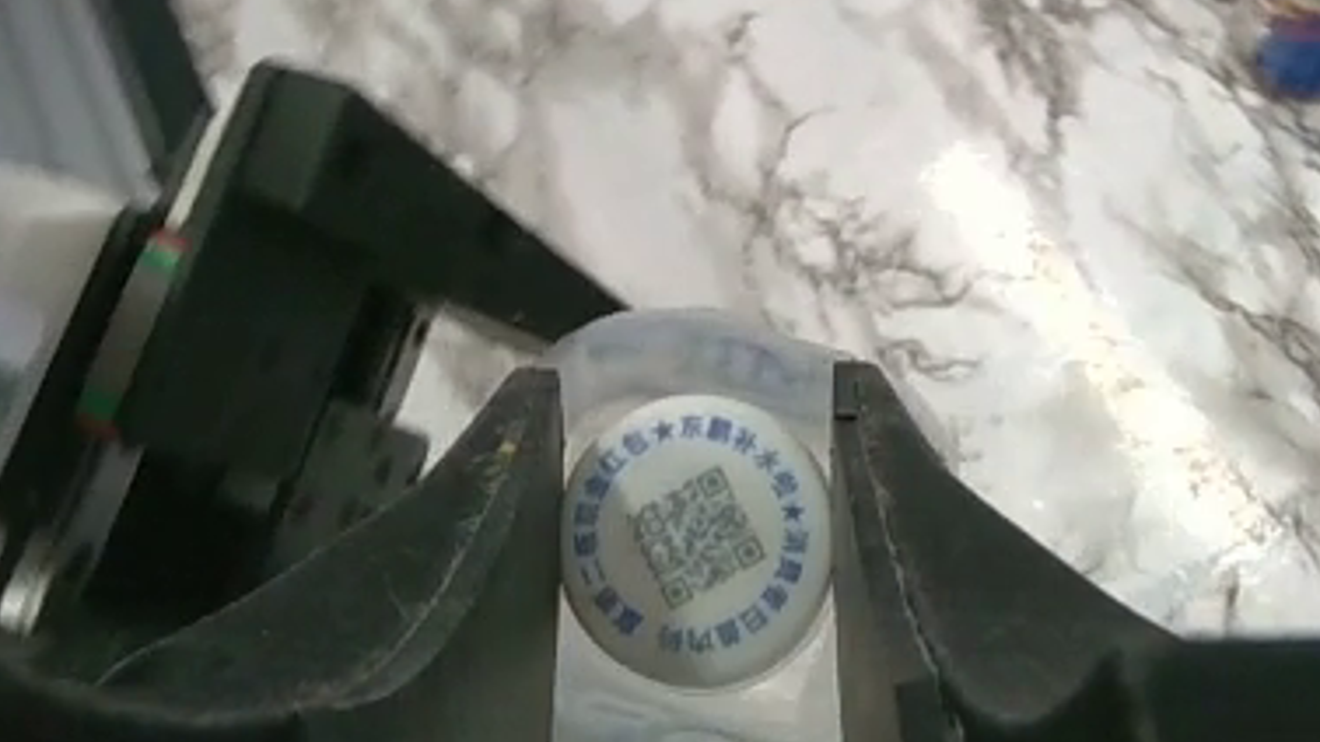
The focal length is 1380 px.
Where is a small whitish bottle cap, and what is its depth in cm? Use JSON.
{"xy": [695, 558], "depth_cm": 13.3}
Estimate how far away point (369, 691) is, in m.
0.067
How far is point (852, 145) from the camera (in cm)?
51.6
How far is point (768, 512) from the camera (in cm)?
13.4
